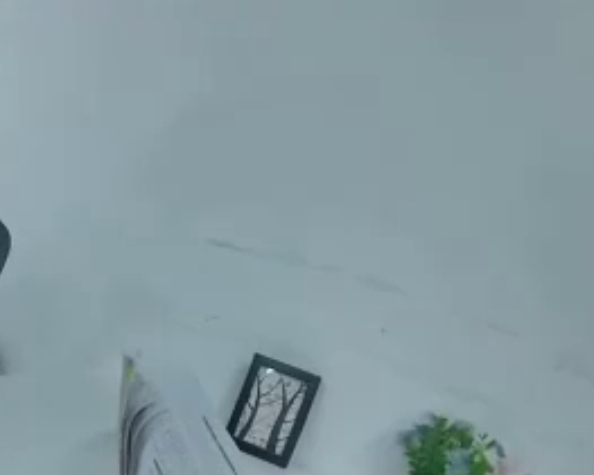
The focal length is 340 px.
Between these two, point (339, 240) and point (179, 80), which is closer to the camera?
point (339, 240)

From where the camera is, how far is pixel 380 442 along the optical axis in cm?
50.0

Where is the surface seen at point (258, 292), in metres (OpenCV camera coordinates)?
(-0.062, 0.092, 0.592)

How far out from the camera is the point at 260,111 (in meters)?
0.700

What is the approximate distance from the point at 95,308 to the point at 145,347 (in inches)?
6.05

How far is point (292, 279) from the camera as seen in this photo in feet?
1.950

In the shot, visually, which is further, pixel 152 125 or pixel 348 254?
pixel 152 125

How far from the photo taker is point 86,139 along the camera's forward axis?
0.763 m

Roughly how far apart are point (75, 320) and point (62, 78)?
2.399 ft

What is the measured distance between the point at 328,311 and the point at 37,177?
80.2 centimetres

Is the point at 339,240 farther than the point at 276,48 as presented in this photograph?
No

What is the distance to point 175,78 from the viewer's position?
2.505 feet

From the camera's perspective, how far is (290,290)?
58.8cm

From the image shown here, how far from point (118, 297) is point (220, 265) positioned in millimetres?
224

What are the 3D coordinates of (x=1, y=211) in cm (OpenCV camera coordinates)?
(-80.8, -13.9, 75.8)

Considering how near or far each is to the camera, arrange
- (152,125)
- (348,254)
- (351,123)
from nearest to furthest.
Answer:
(348,254) < (351,123) < (152,125)

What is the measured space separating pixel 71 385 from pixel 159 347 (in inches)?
7.25

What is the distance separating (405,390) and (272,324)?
0.761 ft

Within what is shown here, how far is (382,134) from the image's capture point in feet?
2.145

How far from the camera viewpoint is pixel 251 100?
71.1cm

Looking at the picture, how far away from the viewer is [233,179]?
0.663 m

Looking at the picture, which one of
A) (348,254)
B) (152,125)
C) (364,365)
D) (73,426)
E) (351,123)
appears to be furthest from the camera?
(152,125)

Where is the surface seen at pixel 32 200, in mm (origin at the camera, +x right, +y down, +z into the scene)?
(-662, -147, 743)
